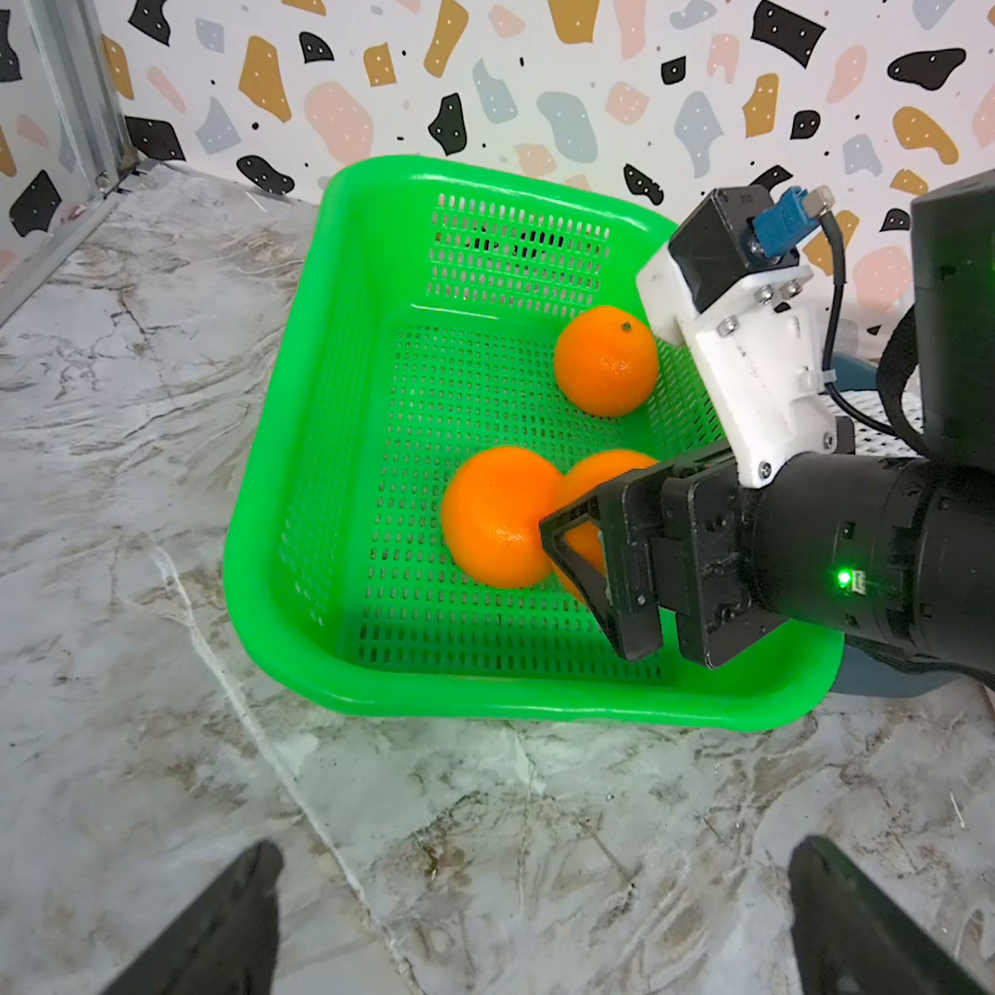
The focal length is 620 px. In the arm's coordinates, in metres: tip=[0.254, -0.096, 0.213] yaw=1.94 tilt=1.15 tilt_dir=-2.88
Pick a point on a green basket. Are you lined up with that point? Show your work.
Green basket: at (459, 257)
Where the gripper would land if it went straight down: (412, 978)
Offset right in the picture ≈ -0.017 m (as if seen from straight overhead; perspective puts the point's pixel right of the landing spot)
Offset up in the picture ≈ 0.398 m
Picture right, in the arm's axes = (cos(yaw), sin(yaw)) = (cos(1.94), sin(1.94)) = (-0.361, 0.933)
Picture up, in the arm's axes = (-sin(yaw), cos(yaw)) = (-0.933, -0.361)
Move = offset right · picture right + offset up · picture up = -0.017 · (-0.361, 0.933) + 0.398 · (-0.933, -0.361) = (-0.365, -0.160) m
Goal = tip + move = (0.254, -0.096) + (-0.365, -0.160) = (-0.111, -0.256) m
Distance to move = √((-0.365)² + (-0.160)²) = 0.399 m
Lined up (within 0.02 m)? 0.399 ≥ 0.02, so no
